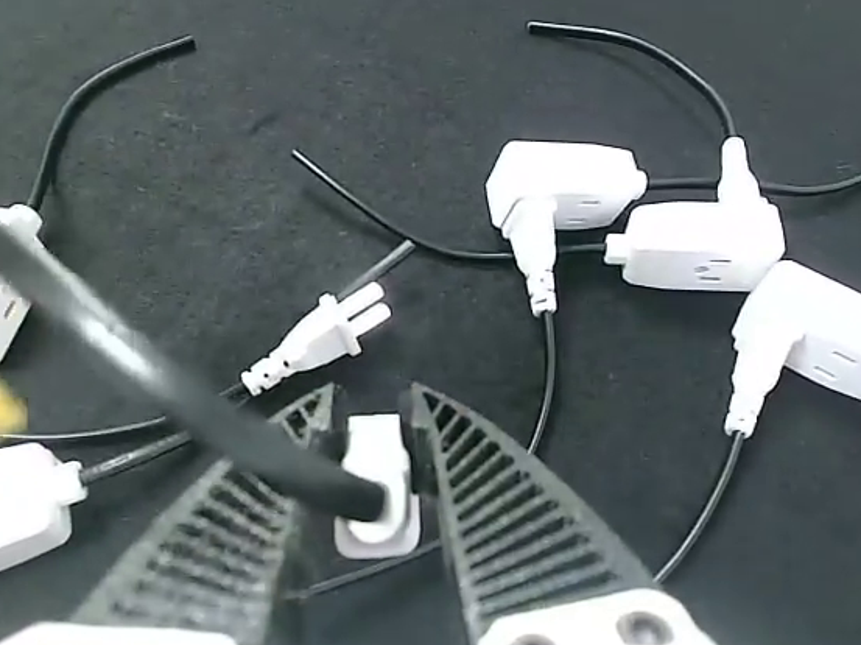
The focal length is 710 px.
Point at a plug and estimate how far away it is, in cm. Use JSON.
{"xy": [2, 500], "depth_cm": 19.5}
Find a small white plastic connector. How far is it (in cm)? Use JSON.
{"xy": [808, 323], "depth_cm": 22.0}
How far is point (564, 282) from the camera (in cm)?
25.4
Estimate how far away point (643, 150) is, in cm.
28.9
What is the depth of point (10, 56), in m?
0.310
